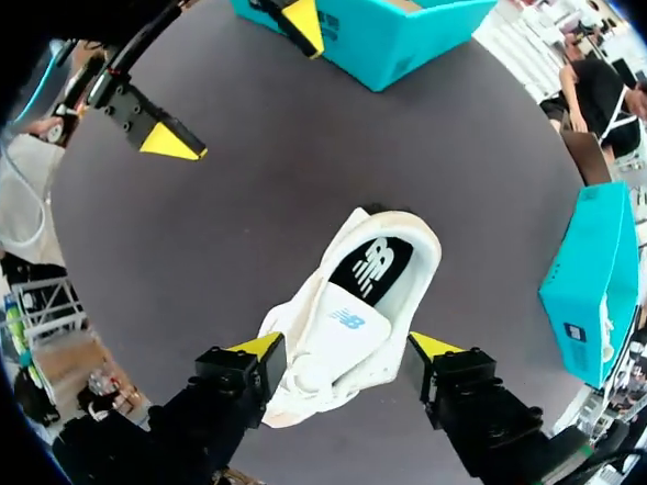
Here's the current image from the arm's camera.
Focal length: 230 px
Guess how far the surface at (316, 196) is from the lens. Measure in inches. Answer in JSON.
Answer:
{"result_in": 10.4}
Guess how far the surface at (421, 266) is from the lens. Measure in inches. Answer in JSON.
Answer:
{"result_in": 6.8}
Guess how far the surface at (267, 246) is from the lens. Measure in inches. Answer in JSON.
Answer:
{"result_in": 10.4}
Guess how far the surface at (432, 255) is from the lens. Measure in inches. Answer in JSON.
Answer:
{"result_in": 5.9}
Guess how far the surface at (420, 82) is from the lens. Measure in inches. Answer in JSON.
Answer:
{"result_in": 10.3}
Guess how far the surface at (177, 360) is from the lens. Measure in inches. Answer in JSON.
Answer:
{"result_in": 10.4}
